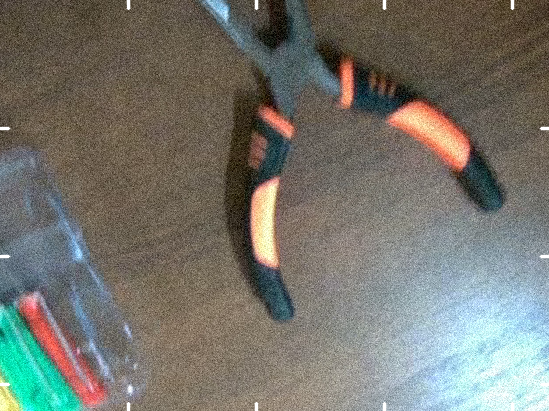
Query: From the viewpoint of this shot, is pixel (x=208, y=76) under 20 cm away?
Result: No
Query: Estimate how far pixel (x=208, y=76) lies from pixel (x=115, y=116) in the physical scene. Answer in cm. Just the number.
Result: 4.2
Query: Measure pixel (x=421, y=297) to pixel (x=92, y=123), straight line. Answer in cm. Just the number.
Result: 16.5
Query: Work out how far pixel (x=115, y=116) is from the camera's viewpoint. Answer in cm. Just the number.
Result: 24.2
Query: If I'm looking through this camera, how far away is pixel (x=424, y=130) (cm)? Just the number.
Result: 23.5
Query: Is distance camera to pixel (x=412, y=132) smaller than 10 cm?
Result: No
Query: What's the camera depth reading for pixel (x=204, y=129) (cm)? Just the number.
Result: 24.5
